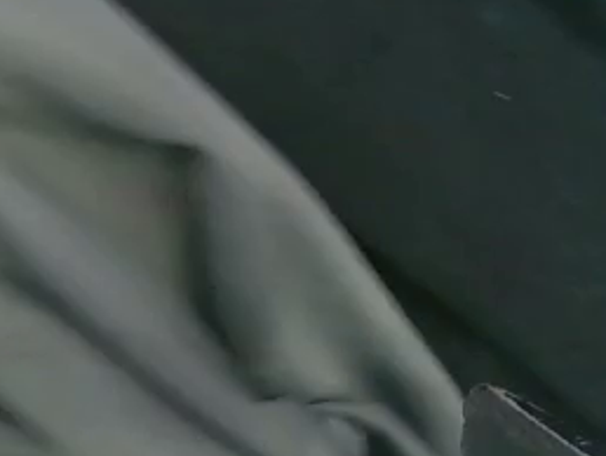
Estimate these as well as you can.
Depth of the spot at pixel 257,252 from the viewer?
8.0 in
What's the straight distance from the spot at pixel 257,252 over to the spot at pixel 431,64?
2.5 in
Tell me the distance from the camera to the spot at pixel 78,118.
7.7 in
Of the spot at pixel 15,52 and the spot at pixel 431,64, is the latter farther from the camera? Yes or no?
yes
